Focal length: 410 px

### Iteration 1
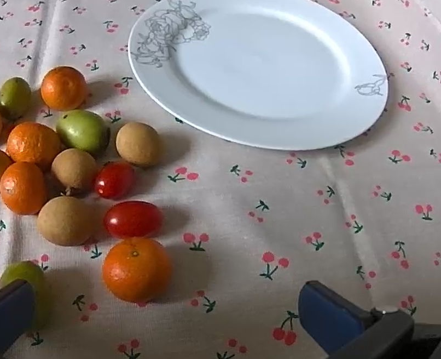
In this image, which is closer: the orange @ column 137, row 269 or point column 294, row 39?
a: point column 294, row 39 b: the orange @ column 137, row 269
b
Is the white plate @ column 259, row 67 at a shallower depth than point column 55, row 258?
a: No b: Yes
a

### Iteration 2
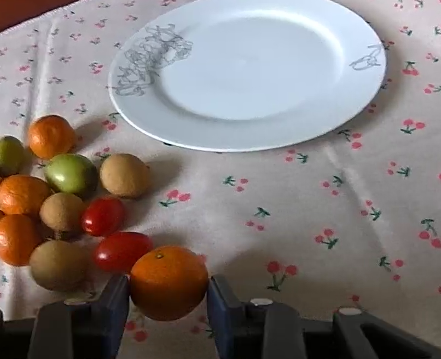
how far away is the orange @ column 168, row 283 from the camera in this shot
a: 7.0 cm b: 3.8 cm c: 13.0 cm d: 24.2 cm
c

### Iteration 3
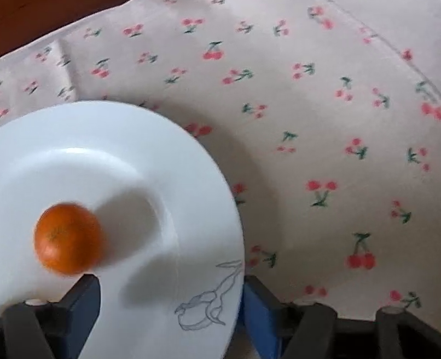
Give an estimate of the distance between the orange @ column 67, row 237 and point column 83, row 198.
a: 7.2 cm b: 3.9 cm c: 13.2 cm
b

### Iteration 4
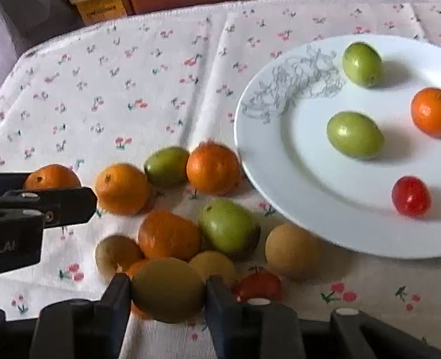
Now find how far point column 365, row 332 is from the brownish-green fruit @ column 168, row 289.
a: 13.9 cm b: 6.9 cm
b
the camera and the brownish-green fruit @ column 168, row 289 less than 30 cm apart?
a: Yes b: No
a

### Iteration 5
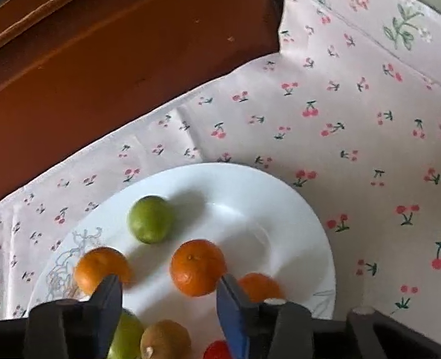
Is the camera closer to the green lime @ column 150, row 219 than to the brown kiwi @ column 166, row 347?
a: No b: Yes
a
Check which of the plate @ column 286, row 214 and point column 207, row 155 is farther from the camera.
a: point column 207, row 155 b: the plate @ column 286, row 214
a
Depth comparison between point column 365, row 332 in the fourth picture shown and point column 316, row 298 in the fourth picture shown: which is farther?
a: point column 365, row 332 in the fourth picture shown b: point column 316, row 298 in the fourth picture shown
b
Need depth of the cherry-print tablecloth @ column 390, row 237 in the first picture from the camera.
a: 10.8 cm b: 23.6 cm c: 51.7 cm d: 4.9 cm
b

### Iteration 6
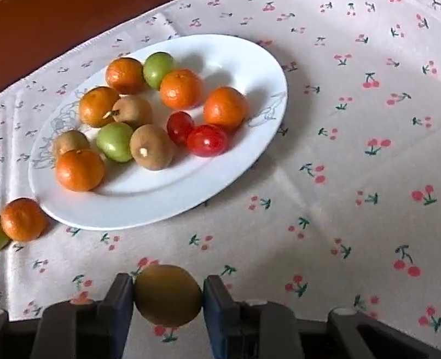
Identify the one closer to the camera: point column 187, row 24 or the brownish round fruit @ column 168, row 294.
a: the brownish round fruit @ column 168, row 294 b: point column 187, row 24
a
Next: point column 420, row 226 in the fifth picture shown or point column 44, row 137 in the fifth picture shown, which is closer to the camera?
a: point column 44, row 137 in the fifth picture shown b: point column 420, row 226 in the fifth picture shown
b
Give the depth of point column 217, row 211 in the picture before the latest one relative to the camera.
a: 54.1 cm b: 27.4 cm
b
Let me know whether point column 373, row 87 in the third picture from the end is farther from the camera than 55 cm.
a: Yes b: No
b
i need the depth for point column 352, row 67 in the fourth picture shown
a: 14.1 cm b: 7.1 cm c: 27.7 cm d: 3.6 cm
c
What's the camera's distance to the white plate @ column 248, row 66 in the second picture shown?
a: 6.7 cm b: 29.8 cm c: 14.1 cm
b
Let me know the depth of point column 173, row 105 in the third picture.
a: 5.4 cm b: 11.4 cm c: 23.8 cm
c
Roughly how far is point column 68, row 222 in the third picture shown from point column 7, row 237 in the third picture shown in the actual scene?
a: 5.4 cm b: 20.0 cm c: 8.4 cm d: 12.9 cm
a
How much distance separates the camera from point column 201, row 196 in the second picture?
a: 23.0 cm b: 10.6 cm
a
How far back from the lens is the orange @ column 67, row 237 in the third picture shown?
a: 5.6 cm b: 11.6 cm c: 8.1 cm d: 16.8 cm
d
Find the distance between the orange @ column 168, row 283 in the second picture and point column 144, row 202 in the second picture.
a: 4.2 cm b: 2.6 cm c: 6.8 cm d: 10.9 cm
d
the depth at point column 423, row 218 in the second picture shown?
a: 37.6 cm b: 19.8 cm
b
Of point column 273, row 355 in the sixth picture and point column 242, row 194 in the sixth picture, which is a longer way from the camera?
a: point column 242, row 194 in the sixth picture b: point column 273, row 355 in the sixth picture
a
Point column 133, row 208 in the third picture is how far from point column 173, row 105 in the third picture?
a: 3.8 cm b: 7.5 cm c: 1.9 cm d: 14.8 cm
b
